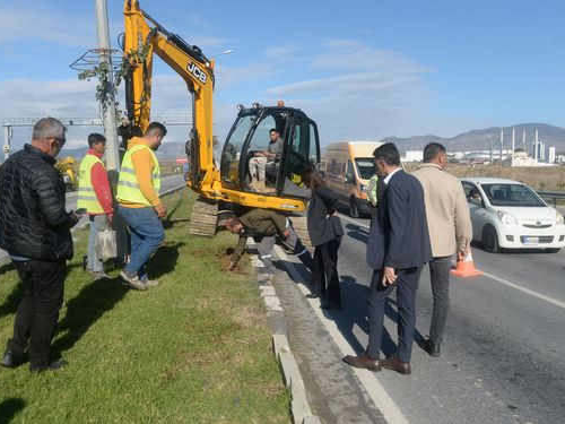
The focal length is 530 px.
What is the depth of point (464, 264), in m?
5.996
